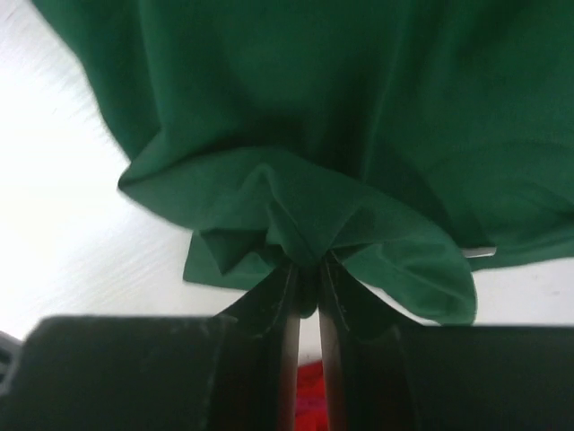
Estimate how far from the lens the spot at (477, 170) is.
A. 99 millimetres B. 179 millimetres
B
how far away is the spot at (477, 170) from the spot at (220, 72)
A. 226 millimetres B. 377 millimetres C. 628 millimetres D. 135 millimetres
D
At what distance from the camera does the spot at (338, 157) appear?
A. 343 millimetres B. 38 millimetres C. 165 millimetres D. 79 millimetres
C
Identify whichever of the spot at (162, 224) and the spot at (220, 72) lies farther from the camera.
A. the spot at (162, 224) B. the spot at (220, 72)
A
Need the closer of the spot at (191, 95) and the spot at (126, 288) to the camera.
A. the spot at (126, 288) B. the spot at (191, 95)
B
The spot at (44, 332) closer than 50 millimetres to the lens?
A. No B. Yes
B
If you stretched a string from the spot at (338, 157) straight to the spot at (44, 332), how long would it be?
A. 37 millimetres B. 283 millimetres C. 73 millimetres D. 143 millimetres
D
